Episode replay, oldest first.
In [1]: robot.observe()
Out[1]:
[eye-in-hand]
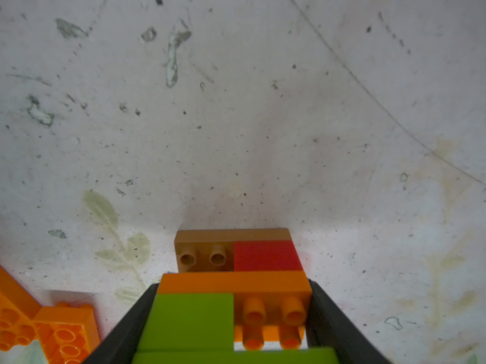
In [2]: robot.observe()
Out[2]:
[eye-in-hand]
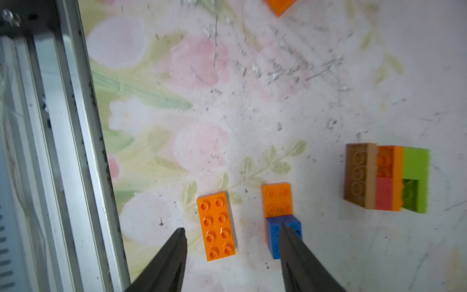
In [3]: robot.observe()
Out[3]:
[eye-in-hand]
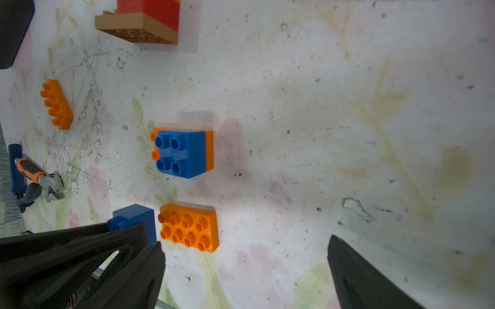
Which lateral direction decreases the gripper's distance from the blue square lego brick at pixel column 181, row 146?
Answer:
left
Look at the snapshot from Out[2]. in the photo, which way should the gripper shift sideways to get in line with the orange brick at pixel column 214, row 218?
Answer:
left
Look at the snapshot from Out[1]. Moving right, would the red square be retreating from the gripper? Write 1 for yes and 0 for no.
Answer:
1
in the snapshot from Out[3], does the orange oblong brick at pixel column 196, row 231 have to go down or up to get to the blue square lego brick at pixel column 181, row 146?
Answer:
up
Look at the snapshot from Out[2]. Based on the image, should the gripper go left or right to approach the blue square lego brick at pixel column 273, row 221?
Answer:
right
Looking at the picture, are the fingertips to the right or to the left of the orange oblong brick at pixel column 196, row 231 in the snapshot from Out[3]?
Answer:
right
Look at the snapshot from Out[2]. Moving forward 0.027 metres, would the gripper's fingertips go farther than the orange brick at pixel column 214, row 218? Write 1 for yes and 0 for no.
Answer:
0
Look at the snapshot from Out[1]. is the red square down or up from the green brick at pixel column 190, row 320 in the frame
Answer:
up
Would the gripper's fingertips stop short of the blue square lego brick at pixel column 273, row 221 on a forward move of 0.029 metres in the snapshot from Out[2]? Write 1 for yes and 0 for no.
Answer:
1
